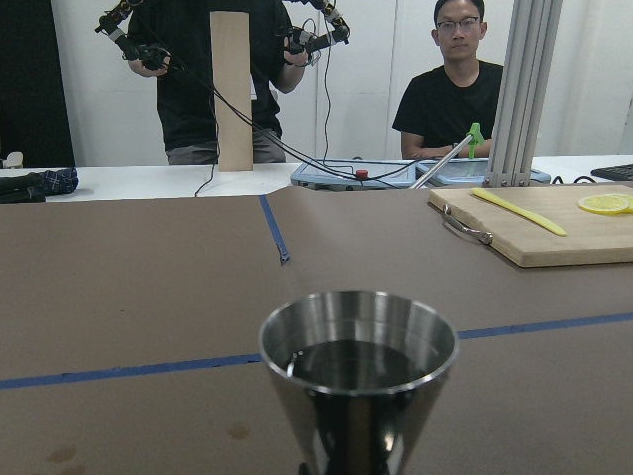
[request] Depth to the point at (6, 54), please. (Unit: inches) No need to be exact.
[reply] 79 in
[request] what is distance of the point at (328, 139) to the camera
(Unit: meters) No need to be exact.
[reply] 2.63 m
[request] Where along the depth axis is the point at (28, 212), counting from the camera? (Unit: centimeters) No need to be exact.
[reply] 60 cm
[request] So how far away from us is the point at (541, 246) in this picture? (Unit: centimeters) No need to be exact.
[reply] 47 cm
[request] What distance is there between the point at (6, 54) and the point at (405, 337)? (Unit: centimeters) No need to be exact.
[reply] 247 cm
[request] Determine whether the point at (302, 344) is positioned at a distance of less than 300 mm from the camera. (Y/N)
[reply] Y
